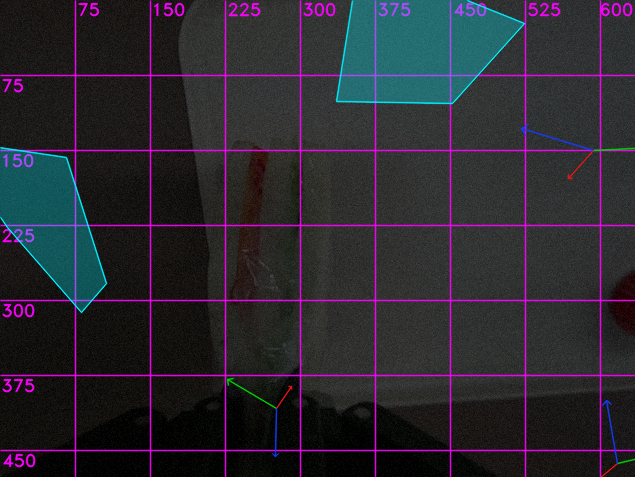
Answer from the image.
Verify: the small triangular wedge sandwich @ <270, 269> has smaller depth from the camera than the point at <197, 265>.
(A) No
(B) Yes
B
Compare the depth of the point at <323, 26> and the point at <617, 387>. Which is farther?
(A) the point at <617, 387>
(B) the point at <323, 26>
A
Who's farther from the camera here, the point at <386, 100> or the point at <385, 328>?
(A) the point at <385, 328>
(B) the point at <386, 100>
A
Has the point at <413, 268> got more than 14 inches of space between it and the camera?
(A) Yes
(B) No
B
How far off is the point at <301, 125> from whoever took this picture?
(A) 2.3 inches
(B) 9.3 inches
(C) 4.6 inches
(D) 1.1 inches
B
